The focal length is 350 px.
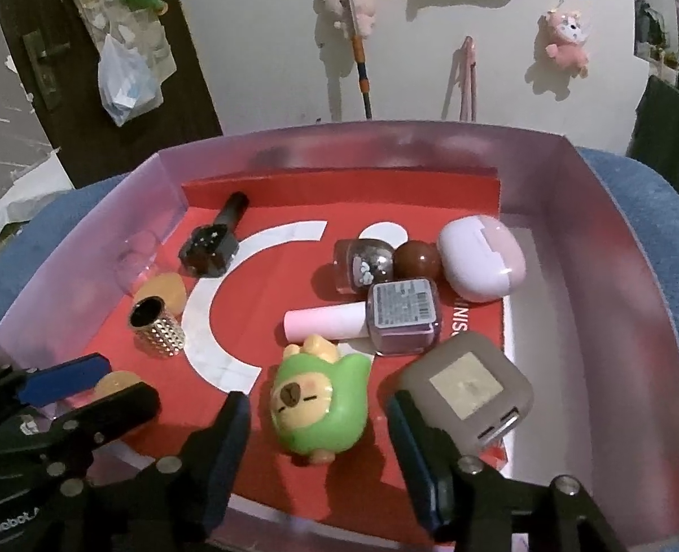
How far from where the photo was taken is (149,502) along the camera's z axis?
0.175 feet

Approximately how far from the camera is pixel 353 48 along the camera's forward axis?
0.987 m

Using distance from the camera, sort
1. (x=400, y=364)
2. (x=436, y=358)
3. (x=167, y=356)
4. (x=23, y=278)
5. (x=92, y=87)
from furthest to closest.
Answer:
(x=92, y=87) > (x=23, y=278) > (x=167, y=356) > (x=400, y=364) > (x=436, y=358)

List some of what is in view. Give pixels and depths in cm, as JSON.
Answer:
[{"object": "brown ball", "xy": [418, 258], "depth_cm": 17.8}, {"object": "green capybara toy", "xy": [319, 405], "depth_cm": 11.7}, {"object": "lilac earbud case", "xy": [480, 258], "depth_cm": 16.6}, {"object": "grey charger block", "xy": [469, 391], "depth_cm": 12.3}]

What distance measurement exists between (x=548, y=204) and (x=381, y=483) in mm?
208

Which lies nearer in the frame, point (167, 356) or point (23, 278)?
point (167, 356)

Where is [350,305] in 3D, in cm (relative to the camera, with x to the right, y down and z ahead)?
(0.6, 1.4, 16.9)

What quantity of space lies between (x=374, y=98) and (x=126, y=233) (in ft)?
4.022

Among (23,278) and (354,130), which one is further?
(23,278)

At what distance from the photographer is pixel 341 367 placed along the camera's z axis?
12.8 cm

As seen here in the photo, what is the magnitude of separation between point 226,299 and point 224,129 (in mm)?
1502

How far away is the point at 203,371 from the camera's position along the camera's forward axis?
0.172m

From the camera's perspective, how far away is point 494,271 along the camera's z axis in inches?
6.39

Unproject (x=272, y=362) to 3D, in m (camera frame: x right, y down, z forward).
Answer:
(-0.035, 0.044, 0.172)

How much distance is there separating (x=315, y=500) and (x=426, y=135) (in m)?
0.214

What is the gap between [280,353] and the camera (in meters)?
0.175

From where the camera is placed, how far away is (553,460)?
113 mm

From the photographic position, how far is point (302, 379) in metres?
0.124
